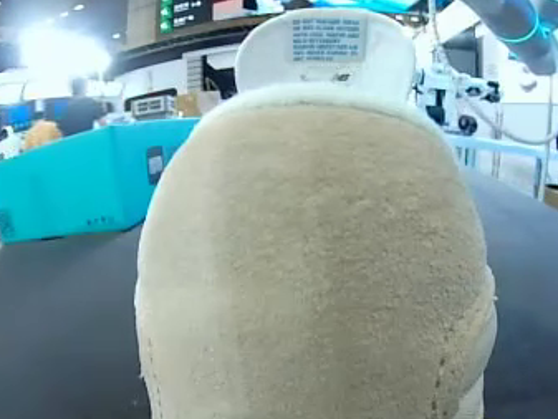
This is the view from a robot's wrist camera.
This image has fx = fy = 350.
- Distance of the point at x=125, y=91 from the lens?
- 6.232 meters.
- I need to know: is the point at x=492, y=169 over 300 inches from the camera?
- No.
